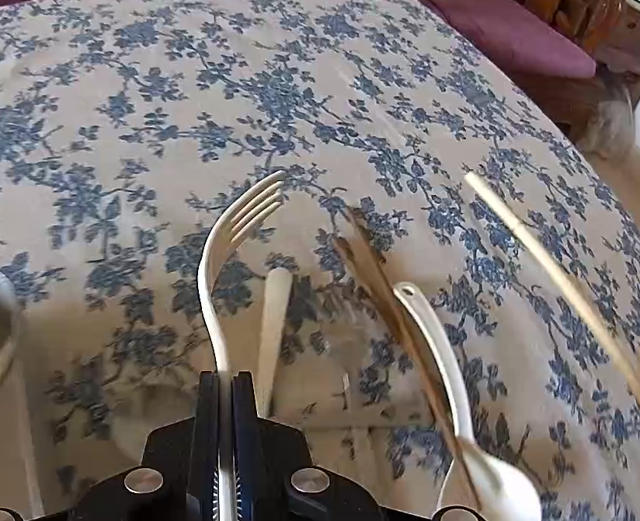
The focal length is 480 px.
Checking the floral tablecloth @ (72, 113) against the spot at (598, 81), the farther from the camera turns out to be the spot at (598, 81).
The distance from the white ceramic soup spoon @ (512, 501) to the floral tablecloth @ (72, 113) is 40.0cm.
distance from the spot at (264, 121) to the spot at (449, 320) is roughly 20.8cm
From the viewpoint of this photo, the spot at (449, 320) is 28.9cm away.
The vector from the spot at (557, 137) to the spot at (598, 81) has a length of 82.7cm.
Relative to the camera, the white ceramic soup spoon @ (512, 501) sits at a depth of 20.9cm.
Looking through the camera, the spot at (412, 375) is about 26.0cm away.
